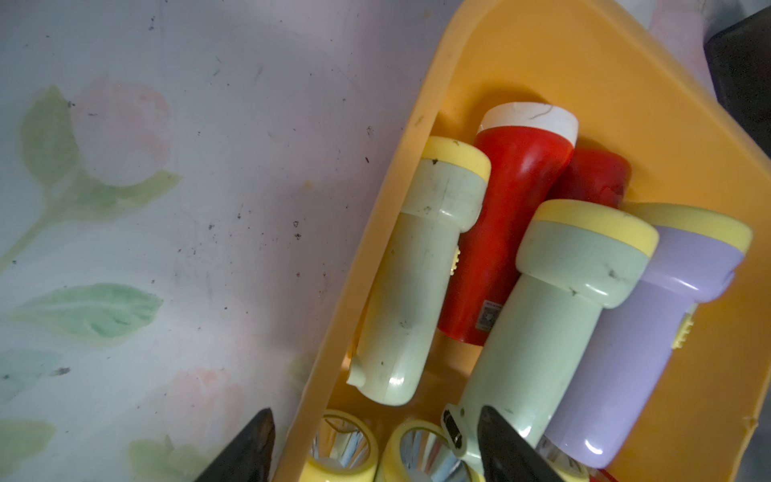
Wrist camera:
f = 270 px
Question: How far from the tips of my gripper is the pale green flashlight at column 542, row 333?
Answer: Distance is 3.0 in.

